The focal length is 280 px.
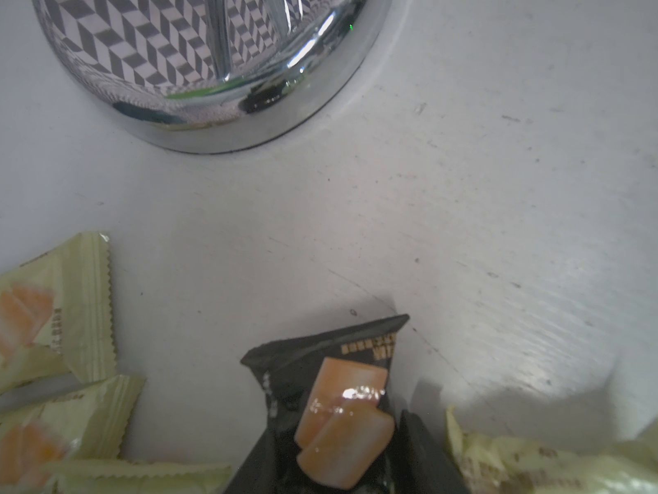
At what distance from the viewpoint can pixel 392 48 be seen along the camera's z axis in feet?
0.37

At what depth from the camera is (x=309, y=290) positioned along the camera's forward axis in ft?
0.35

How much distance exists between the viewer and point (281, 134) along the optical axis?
11.5cm

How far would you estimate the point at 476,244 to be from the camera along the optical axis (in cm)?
9.8

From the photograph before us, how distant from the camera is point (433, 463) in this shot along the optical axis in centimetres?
6.6

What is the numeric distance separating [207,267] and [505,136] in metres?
0.12

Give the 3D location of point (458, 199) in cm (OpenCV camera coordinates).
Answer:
(4.7, -1.6, 10.1)

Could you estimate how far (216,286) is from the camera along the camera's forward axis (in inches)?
4.37

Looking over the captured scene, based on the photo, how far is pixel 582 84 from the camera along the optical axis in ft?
0.32

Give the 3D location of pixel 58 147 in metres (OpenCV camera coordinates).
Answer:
(-0.129, -0.044, 0.133)

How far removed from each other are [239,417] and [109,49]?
153mm

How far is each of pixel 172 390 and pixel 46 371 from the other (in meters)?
0.04

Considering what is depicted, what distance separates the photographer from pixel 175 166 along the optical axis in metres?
0.12

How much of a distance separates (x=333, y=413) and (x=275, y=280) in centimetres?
5.0

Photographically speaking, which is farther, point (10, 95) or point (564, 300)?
point (10, 95)

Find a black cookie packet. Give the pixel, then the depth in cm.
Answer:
[333,402], 7.5 cm

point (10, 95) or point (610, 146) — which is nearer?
point (610, 146)
